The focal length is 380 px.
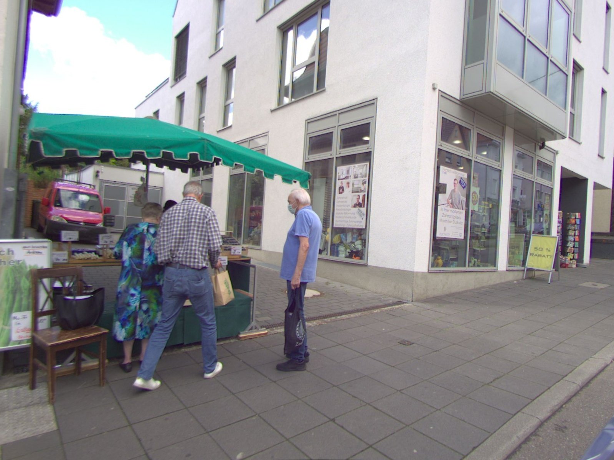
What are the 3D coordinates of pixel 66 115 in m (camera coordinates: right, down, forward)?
(-2.30, -1.06, 3.74)

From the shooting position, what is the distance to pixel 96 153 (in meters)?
3.08

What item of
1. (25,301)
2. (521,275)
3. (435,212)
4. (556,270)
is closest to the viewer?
(25,301)

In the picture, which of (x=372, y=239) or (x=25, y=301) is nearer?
(x=25, y=301)

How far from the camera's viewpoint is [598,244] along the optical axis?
15888 mm

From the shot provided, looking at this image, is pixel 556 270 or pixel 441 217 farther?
pixel 556 270

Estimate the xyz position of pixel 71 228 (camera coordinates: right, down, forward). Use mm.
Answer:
(-2344, -13, 3904)

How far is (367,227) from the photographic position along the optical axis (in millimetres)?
7892

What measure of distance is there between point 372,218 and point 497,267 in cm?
338

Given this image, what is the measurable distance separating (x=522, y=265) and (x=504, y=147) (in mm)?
3023

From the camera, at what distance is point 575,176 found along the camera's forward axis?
13.0 metres

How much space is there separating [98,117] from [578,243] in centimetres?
1430

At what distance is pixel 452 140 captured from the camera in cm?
756

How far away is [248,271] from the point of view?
5.19m

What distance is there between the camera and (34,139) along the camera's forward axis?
2.96m

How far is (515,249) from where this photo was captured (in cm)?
1047

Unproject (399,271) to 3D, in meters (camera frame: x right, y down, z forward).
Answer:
(1.76, 0.75, 7.15)

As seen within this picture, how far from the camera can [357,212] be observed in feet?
26.9

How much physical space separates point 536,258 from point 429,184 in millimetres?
4676

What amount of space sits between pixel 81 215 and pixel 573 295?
12.7m

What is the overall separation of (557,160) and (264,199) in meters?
8.55

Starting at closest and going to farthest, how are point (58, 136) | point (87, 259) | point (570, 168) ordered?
point (58, 136)
point (87, 259)
point (570, 168)

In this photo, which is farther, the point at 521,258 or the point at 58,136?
the point at 521,258
